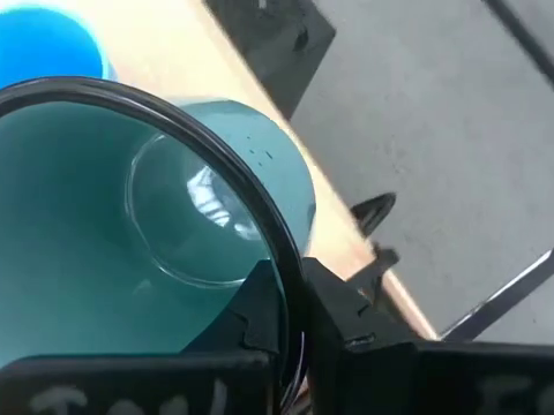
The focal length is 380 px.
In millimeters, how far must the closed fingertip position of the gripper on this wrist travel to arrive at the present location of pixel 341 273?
209

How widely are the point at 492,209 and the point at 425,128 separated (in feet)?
1.253

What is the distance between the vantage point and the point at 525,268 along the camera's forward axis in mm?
1421

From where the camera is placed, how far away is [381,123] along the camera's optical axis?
1415 millimetres

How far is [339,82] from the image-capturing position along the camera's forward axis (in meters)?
1.412

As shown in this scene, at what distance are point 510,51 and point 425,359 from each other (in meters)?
1.899

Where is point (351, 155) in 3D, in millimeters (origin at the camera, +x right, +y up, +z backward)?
(262, 187, -1369)

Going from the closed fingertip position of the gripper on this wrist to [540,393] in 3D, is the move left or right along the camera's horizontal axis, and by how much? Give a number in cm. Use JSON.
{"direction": "right", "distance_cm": 2.5}

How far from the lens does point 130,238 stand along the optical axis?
0.158 meters

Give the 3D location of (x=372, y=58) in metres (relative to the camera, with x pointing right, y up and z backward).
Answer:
(0.356, 0.565, -1.456)

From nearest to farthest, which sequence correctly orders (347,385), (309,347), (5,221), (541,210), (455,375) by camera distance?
(455,375) → (347,385) → (309,347) → (5,221) → (541,210)

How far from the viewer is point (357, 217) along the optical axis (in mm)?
435

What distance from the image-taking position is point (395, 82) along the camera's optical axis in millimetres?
1455

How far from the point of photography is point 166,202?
15.8 cm

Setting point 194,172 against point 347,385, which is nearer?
point 347,385

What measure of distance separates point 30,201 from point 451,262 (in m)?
1.446

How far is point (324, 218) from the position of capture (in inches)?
12.37

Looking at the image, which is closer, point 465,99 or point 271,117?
point 271,117

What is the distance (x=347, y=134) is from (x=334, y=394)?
53.77 inches

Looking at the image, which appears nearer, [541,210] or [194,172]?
[194,172]

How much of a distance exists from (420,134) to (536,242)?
578mm

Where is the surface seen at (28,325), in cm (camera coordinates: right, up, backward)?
(-8.3, -4.0, -11.8)

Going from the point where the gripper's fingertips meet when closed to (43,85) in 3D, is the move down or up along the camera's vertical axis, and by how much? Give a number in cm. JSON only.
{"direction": "up", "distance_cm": 4.7}

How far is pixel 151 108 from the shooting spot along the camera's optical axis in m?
0.080

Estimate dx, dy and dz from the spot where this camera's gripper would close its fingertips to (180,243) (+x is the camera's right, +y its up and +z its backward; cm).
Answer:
(-4.3, 0.3, -5.2)

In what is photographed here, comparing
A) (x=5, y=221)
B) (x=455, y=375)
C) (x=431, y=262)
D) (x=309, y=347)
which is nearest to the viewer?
(x=455, y=375)

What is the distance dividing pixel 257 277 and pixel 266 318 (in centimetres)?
2.1
